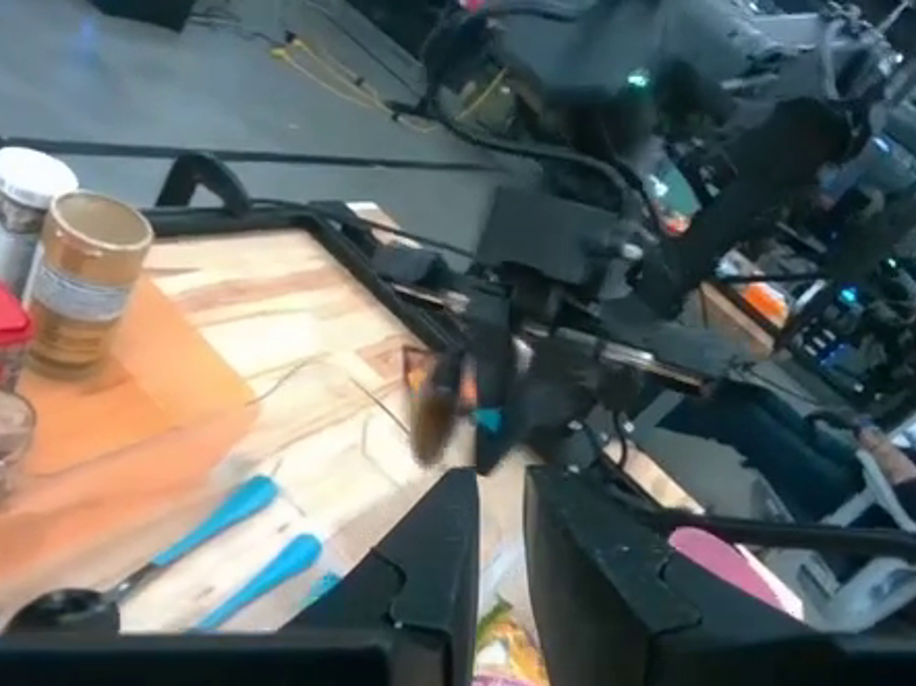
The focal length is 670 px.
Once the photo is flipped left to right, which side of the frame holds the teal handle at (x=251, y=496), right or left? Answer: right
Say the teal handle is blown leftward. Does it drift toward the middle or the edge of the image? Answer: the edge
